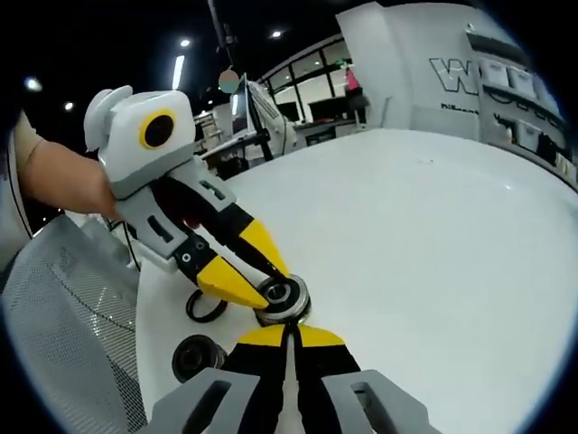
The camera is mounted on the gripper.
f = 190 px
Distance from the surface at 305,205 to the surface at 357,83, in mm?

2341 mm.

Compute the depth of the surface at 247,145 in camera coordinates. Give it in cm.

65.9 cm.

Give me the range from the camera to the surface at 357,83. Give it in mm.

1687 mm.

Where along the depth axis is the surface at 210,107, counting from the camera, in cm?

365.8 cm.

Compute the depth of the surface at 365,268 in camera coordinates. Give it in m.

0.153 m.

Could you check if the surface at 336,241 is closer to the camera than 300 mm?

Yes.

